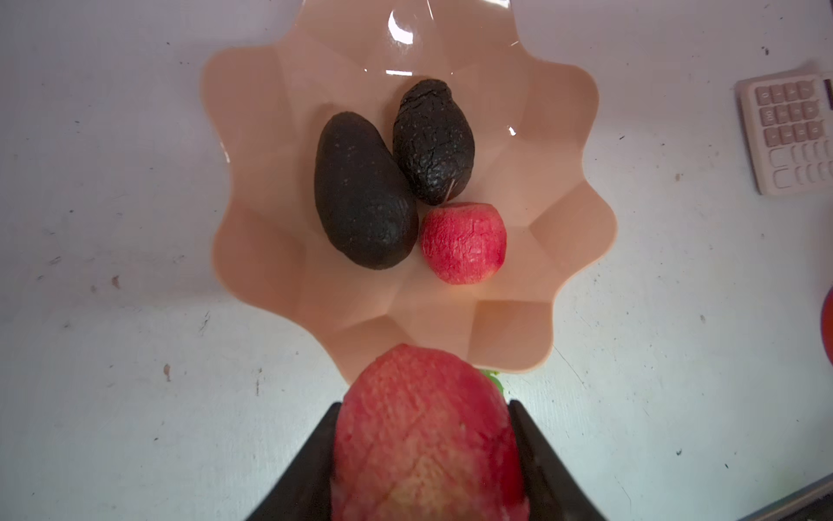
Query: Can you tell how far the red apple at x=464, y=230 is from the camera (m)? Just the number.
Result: 0.191
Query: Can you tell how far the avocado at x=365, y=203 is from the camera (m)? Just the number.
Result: 0.170
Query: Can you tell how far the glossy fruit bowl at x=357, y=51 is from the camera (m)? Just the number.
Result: 0.202
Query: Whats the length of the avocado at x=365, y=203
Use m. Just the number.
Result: 0.093
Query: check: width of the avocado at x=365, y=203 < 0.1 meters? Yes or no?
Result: yes
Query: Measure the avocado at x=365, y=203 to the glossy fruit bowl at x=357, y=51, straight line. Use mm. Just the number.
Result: 109
